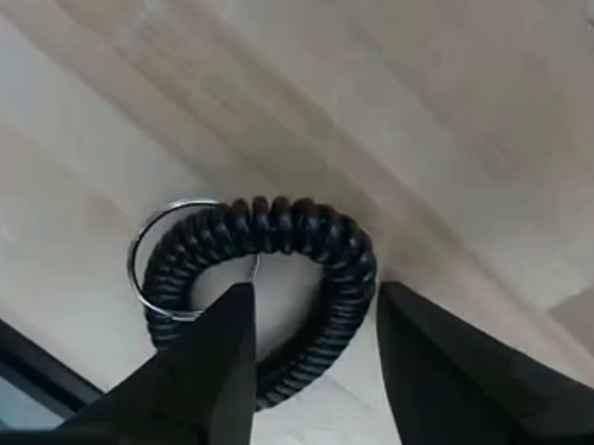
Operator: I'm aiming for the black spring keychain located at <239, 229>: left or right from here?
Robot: left
